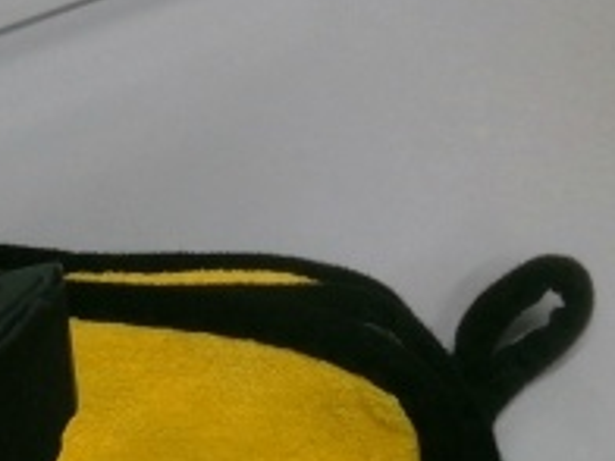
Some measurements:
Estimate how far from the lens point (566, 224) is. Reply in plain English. That's 0.196 m.
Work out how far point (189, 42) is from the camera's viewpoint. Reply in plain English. Its depth is about 0.225 m.
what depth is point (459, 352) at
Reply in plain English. Close to 0.165 m.
